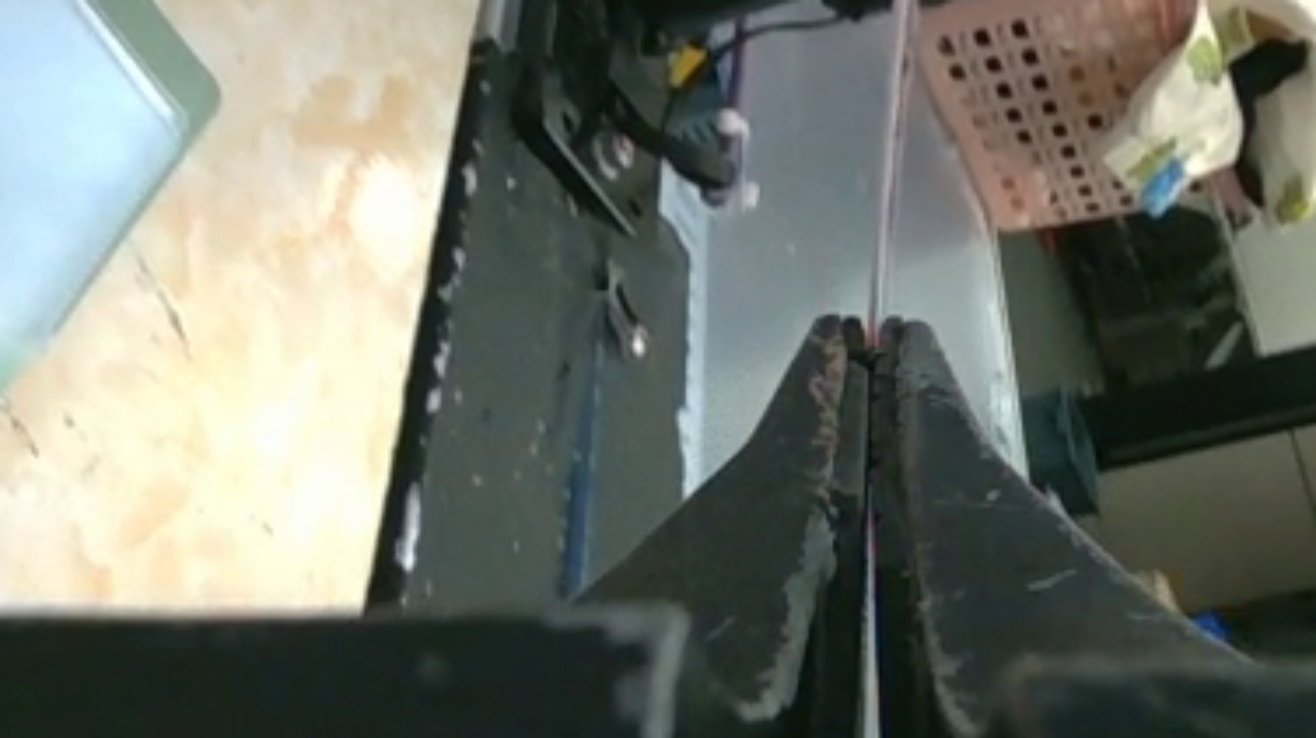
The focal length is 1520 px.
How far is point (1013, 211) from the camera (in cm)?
102.6
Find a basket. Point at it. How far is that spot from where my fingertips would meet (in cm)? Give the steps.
Where the fingertips would meet: pixel (872, 347), depth ≈ 14.9 cm
Basket: pixel (1048, 43), depth ≈ 91.4 cm
Ahead = object depth − fingertip depth = 91.4 − 14.9 = 76.5 cm
Right of the fingertips ≈ 10.6 cm
Down from the fingertips ≈ -8.4 cm
Total distance = √(ahead² + right² + down²) = √(76.5² + 10.6² + (-8.4)²) = 77.7 cm
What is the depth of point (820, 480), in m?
0.099
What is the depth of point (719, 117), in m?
0.521
